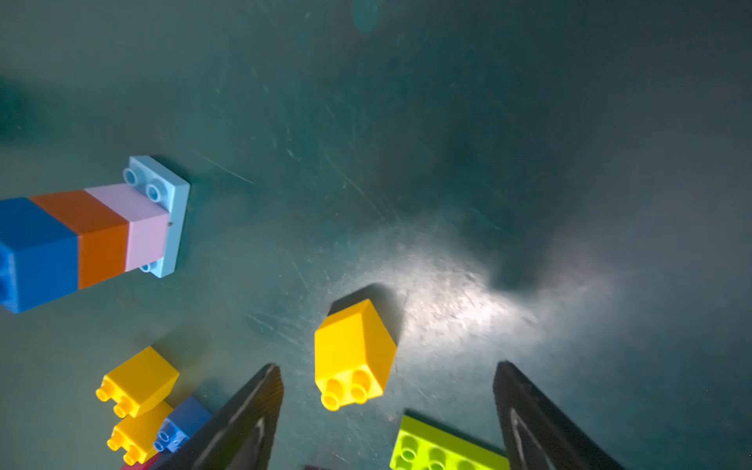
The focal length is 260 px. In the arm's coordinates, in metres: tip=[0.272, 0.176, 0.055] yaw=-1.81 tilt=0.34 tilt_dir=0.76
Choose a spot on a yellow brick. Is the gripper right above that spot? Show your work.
Yellow brick: pixel (354, 353)
Going straight down, the gripper lands at: (405, 313)
Error right in the picture ≈ -0.018 m
Error up in the picture ≈ -0.007 m
Picture right, in the arm's axes = (cos(yaw), sin(yaw)) = (cos(-1.81), sin(-1.81)) = (-0.237, -0.972)
Picture up, in the arm's axes = (-sin(yaw), cos(yaw)) = (0.972, -0.237)
Move = error right × picture right + error up × picture up = -0.018 × (-0.237, -0.972) + (-0.007) × (0.972, -0.237) = (-0.003, 0.019) m
Target = tip + move = (0.272, 0.176) + (-0.003, 0.019) = (0.269, 0.195) m
Length of the move = √((-0.003)² + 0.019²) = 0.019 m
Lined up (within 0.02 m)? 0.019 < 0.02, so yes
